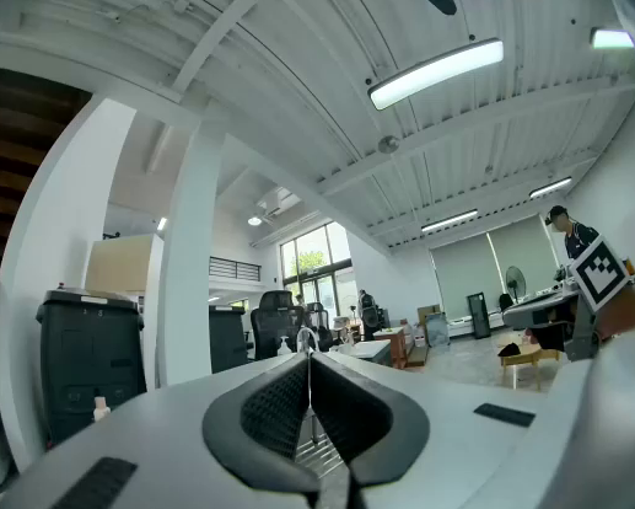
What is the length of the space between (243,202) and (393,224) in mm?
5798

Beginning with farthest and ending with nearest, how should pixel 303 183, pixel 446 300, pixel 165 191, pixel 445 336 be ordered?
pixel 165 191, pixel 446 300, pixel 445 336, pixel 303 183

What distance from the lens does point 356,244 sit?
244.26 inches

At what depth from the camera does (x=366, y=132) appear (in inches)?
71.41

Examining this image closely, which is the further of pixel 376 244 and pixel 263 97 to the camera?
pixel 376 244

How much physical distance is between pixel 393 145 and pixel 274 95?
114.2 centimetres

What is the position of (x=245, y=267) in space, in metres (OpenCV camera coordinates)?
(-3.016, 0.525, 7.381)

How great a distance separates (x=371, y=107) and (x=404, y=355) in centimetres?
373.4

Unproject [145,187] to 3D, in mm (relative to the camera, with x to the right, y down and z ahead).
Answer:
(-5676, -2329, 4619)

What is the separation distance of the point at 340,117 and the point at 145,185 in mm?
6709

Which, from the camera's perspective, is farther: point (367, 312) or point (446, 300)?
point (446, 300)

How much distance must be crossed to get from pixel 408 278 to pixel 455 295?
139.9 centimetres

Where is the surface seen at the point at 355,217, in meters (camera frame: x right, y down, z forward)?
(0.710, -0.701, 3.414)

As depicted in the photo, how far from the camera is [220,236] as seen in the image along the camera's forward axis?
6.741 m

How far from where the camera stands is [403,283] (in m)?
5.155

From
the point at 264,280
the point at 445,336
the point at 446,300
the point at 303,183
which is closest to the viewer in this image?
the point at 303,183

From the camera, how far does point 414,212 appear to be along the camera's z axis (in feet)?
10.217

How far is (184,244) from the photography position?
0.799 m

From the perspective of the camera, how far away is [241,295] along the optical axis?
7078 millimetres

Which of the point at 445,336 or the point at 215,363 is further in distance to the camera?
the point at 445,336

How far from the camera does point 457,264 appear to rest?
15.053 ft

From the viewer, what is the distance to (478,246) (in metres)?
4.376

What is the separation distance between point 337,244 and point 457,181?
4.735m
